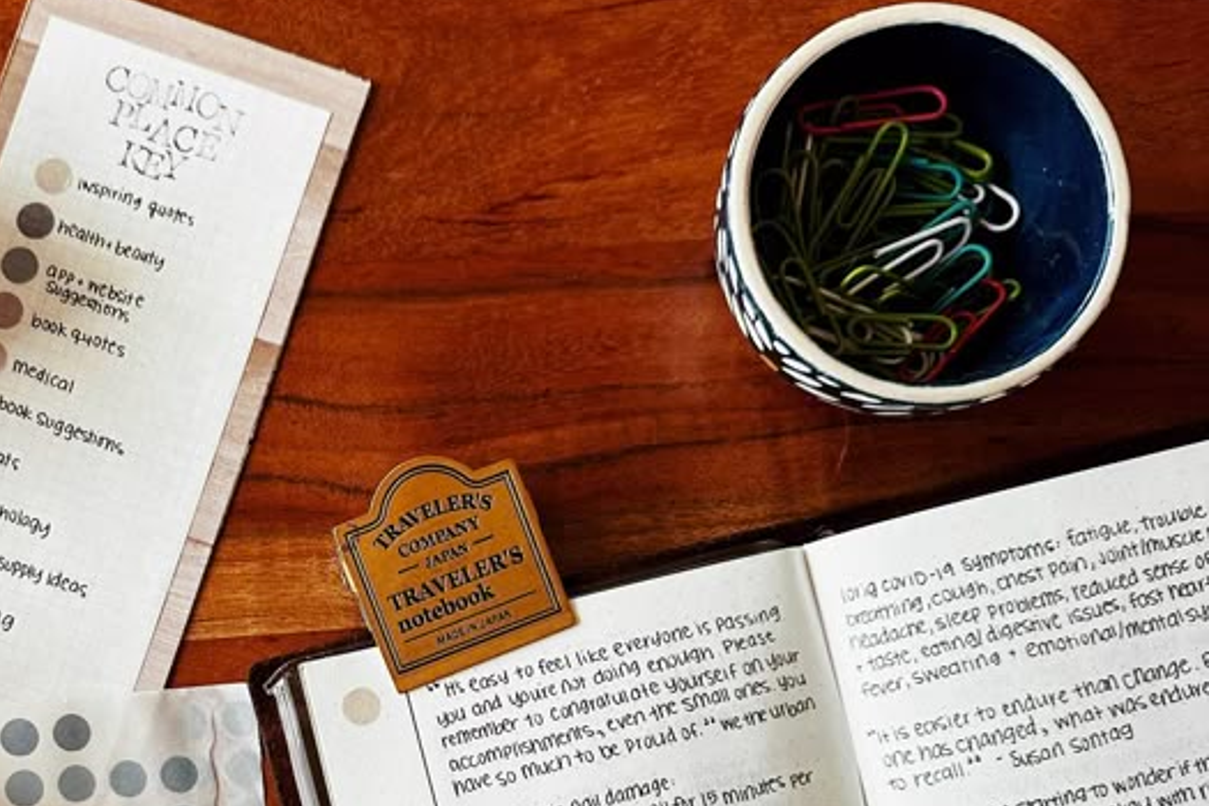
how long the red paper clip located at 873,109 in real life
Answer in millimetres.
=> approximately 30 mm
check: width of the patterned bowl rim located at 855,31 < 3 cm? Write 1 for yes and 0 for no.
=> 0
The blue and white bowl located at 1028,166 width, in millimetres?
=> approximately 82 mm
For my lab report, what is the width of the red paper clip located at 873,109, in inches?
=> approximately 0.3 in
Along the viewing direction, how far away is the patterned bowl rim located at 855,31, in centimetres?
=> approximately 46.8 cm
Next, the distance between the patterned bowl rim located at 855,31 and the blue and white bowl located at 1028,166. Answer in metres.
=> approximately 0.050 m
